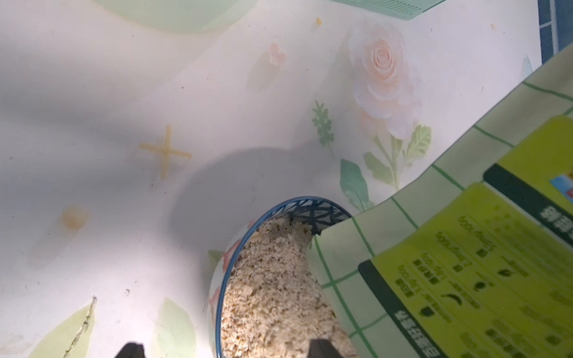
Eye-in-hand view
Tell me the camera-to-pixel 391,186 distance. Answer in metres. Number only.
0.325
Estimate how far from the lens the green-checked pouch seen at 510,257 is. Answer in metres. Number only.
0.154
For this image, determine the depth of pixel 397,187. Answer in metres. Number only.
0.330
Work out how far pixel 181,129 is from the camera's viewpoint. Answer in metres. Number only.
0.187
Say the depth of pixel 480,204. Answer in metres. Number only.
0.167
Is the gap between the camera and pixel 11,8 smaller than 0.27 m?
yes
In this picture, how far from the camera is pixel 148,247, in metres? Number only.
0.171
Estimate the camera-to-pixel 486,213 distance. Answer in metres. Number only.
0.164
